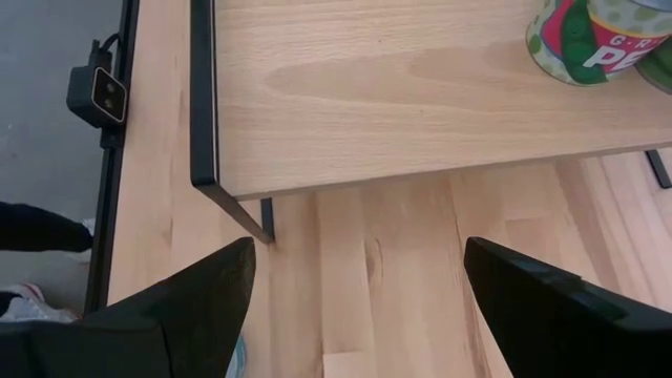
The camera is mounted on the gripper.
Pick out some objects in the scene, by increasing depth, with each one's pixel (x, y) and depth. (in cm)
green pea can: [575, 42]; 18.4 cm
wooden shelf: [312, 95]; 20.3 cm
black camera: [93, 95]; 31.3 cm
white shoe: [30, 305]; 97.0 cm
white shoe: [84, 257]; 106.3 cm

